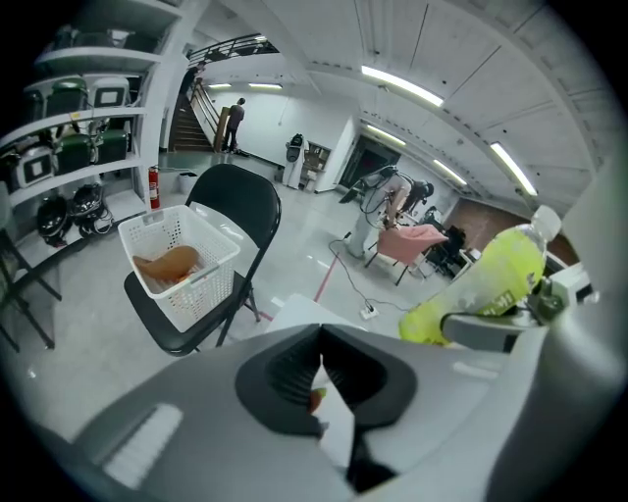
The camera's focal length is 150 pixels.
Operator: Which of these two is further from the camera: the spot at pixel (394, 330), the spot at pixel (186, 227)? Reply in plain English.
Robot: Of the two, the spot at pixel (394, 330) and the spot at pixel (186, 227), the farther is the spot at pixel (394, 330).
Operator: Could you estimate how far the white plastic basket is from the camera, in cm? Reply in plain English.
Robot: The white plastic basket has a depth from the camera of 34.5 cm.
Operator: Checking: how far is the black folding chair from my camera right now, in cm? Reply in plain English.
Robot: Measured from the camera, the black folding chair is 45.6 cm away.
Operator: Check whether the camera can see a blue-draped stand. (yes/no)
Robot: No.
